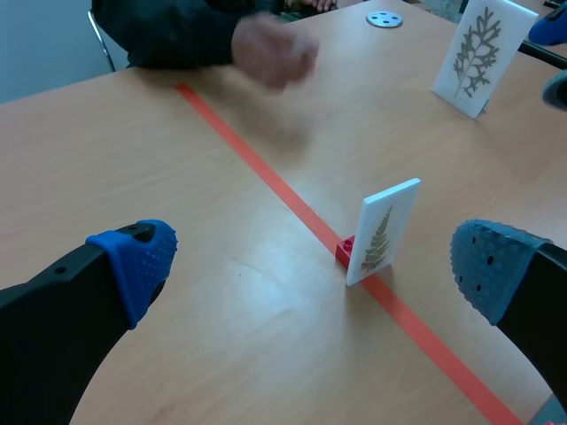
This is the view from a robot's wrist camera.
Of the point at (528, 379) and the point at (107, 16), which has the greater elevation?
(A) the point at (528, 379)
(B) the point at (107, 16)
B
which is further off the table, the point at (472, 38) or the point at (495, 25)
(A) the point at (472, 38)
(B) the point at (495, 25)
B
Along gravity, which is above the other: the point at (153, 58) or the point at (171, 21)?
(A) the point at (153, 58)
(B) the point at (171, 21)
B
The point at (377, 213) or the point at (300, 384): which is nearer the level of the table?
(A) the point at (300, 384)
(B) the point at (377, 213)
A
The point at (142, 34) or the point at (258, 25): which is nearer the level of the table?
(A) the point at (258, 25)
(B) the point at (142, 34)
B
